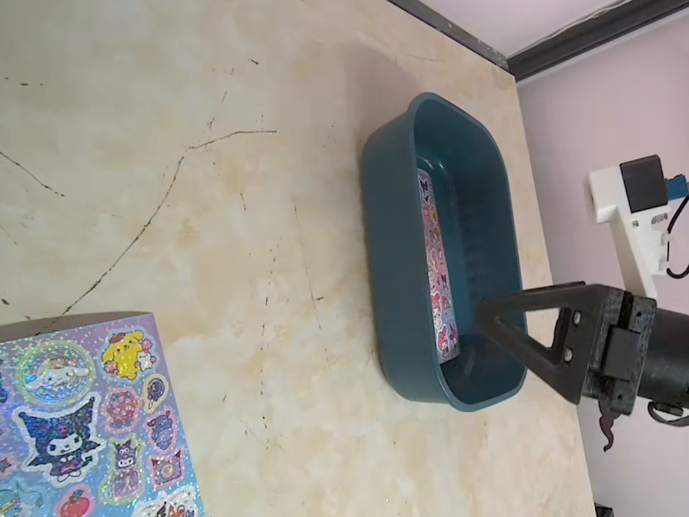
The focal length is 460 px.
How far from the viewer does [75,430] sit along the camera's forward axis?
232mm

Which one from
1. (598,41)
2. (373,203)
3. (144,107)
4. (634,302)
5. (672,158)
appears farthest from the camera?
(598,41)

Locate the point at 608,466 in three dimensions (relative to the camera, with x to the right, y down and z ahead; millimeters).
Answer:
(458, 342, 694)

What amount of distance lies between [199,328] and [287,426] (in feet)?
0.257

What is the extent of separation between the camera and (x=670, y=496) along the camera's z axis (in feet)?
2.043

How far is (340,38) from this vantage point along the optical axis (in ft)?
1.358

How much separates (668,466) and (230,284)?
0.738m

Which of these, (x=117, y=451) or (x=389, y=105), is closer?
(x=117, y=451)

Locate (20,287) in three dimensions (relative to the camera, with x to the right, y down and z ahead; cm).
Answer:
(-12.9, 1.4, 23.5)

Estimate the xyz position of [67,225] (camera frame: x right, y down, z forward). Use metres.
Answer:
(-0.119, -0.012, 0.252)

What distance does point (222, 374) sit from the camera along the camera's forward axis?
283 mm

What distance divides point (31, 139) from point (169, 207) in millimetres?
59

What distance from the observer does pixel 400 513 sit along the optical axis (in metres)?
0.352

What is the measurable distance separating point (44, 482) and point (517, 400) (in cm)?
45.6

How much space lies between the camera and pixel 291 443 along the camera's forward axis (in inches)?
11.87

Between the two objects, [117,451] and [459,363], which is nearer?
[117,451]

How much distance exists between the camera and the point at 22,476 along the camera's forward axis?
0.218 metres

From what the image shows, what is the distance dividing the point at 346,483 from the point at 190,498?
10.8cm

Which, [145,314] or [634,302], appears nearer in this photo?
[634,302]

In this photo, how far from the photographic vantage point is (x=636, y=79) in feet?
2.066

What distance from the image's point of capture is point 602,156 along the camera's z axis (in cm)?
67.1

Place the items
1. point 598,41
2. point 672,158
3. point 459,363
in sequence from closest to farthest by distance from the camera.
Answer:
point 459,363
point 672,158
point 598,41

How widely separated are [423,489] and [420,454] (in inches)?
1.10
